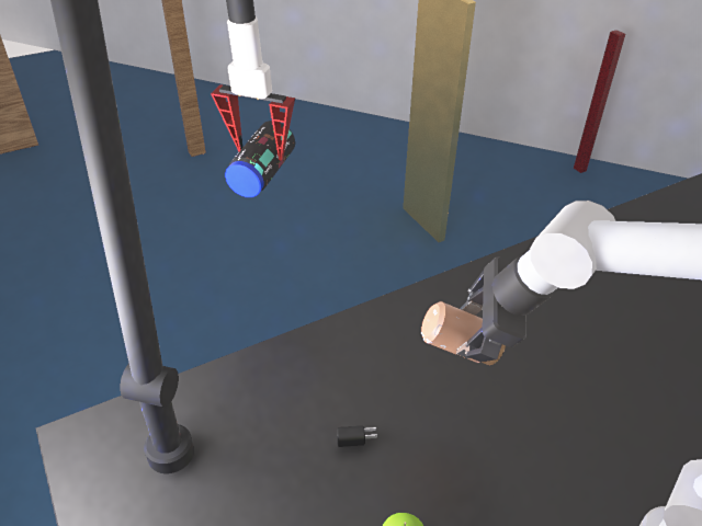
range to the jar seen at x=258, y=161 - 1111 millimeters
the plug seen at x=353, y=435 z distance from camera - 993 millimeters
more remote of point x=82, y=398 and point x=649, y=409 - point x=82, y=398
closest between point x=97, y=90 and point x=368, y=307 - point x=97, y=90
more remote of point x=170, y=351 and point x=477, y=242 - point x=477, y=242
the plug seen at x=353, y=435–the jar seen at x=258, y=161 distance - 483 millimeters
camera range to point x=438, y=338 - 890 millimeters
